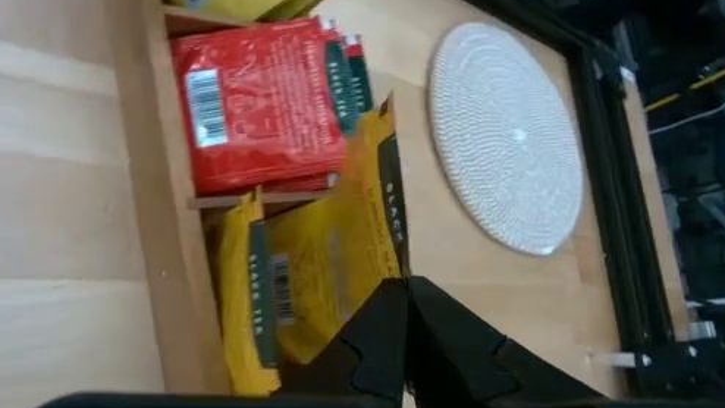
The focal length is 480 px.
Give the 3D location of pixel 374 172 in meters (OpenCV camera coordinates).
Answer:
(0.003, -0.008, 0.121)

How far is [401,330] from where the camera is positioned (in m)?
0.077

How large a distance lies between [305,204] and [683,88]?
1994 millimetres

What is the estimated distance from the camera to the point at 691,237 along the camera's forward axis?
2.733 metres

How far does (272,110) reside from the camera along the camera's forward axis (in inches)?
7.54

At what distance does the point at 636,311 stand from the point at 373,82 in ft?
1.060

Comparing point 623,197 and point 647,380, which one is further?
point 623,197

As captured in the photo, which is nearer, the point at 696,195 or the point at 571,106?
the point at 571,106

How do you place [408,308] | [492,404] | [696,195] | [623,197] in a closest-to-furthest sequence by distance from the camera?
1. [492,404]
2. [408,308]
3. [623,197]
4. [696,195]

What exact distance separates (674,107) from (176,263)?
7.054 ft

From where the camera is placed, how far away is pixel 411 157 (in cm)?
31.8

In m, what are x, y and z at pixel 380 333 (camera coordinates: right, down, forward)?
(0.003, 0.021, 0.075)

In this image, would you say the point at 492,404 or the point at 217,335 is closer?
the point at 492,404

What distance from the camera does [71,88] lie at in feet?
0.638

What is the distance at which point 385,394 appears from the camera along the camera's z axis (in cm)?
5.8

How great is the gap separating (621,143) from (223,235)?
46.8 centimetres

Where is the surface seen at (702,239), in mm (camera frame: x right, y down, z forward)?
(1912, 204, 2724)

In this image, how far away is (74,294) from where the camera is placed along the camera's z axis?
0.580 feet

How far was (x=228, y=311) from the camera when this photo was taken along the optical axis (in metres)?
0.165

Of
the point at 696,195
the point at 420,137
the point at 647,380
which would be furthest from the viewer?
the point at 696,195

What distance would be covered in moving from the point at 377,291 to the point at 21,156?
0.162 meters

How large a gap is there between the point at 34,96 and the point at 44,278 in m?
0.073

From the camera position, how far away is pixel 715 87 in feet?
5.632
